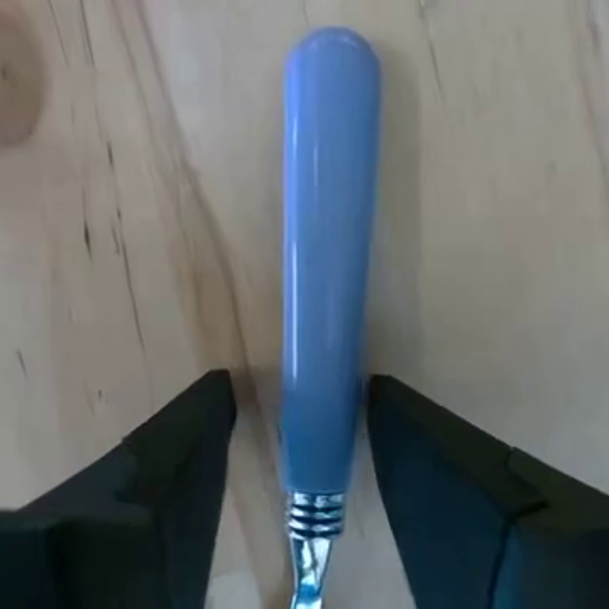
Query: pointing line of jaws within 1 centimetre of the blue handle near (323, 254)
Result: No.
